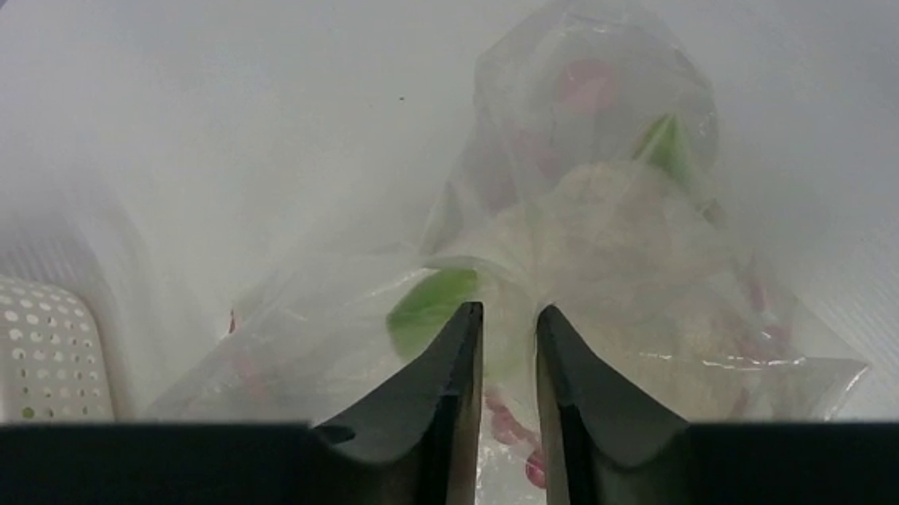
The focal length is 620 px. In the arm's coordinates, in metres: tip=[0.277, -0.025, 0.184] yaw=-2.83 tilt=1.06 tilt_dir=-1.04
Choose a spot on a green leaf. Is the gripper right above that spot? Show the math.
Green leaf: pixel (418, 318)
Where the gripper would land: (630, 325)
Offset right in the picture ≈ -0.115 m
Offset up in the picture ≈ 0.005 m
Picture right, in the arm's axes = (cos(yaw), sin(yaw)) = (cos(-2.83), sin(-2.83)) = (-0.952, -0.307)
Picture up, in the arm's axes = (-sin(yaw), cos(yaw)) = (0.307, -0.952)
Move = offset right × picture right + offset up × picture up = -0.115 × (-0.952, -0.307) + 0.005 × (0.307, -0.952) = (0.111, 0.031) m
Target = tip + move = (0.277, -0.025) + (0.111, 0.031) = (0.388, 0.006) m
Distance to move = √(0.111² + 0.031²) = 0.115 m
Lined up (within 0.02 m)? 0.115 ≥ 0.02, so no
